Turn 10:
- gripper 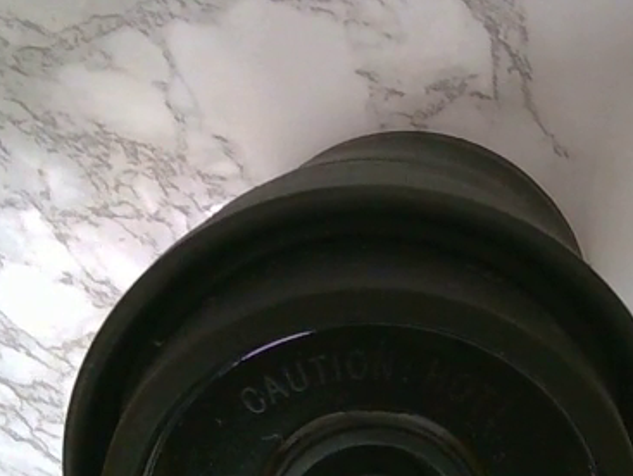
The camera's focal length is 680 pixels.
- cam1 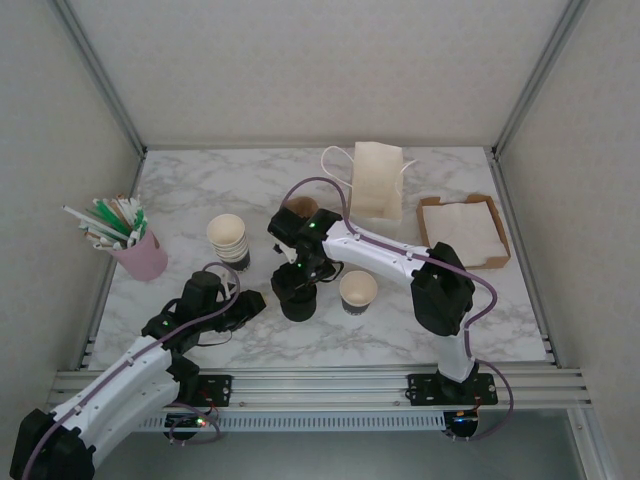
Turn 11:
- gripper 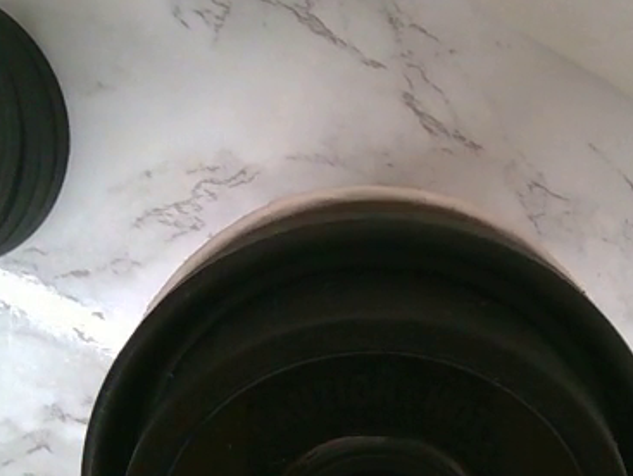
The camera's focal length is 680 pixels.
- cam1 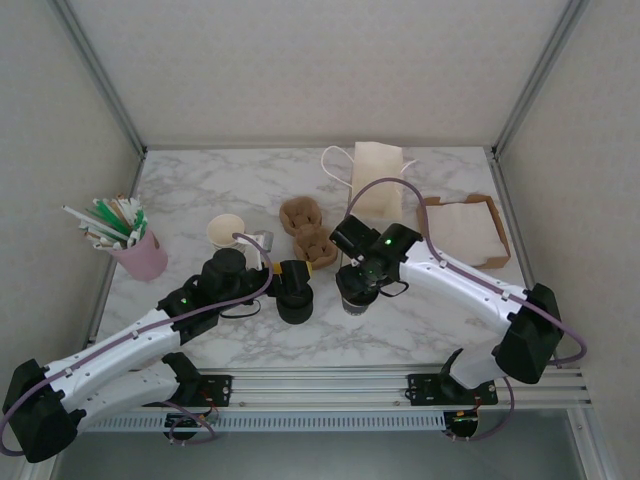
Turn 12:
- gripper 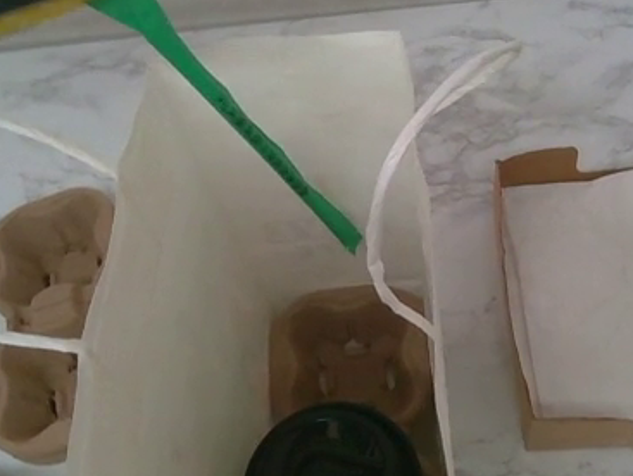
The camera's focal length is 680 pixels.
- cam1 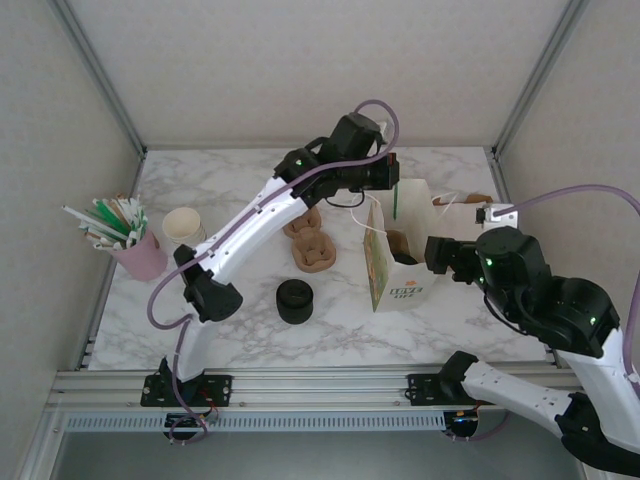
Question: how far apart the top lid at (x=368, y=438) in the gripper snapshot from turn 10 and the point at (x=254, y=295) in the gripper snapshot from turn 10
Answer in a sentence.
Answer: The distance from the top lid at (x=368, y=438) in the gripper snapshot from turn 10 to the point at (x=254, y=295) in the gripper snapshot from turn 10 is 2.2 cm.

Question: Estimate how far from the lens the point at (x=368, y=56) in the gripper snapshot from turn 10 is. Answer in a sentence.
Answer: By my estimate, the point at (x=368, y=56) in the gripper snapshot from turn 10 is 16.0 cm from the camera.

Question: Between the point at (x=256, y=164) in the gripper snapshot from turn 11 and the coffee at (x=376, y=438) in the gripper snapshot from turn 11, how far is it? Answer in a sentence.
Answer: The Euclidean distance from the coffee at (x=376, y=438) in the gripper snapshot from turn 11 to the point at (x=256, y=164) in the gripper snapshot from turn 11 measures 14.8 cm.

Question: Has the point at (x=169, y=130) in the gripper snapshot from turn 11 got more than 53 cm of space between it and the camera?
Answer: no

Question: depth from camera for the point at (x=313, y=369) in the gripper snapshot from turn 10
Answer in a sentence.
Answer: The camera sees the point at (x=313, y=369) in the gripper snapshot from turn 10 at a depth of 8.2 cm.

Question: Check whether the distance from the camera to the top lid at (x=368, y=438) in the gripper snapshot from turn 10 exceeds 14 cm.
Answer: no

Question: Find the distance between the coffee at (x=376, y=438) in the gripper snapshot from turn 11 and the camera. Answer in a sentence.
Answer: The coffee at (x=376, y=438) in the gripper snapshot from turn 11 has a depth from the camera of 8.2 cm.

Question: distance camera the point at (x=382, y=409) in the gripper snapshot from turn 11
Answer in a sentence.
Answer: The point at (x=382, y=409) in the gripper snapshot from turn 11 lies at roughly 8.2 cm from the camera.

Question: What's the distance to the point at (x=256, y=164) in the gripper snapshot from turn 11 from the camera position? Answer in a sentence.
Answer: By my estimate, the point at (x=256, y=164) in the gripper snapshot from turn 11 is 21.9 cm from the camera.

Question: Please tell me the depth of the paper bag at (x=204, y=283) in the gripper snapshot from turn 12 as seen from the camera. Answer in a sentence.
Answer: From the lens, the paper bag at (x=204, y=283) in the gripper snapshot from turn 12 is about 34.6 cm away.

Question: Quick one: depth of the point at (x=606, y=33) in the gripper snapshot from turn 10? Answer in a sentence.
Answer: The distance from the camera to the point at (x=606, y=33) in the gripper snapshot from turn 10 is 14.5 cm.

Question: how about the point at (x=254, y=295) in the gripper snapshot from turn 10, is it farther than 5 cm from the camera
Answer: yes

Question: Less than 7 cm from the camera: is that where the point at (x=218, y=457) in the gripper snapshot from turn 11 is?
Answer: no

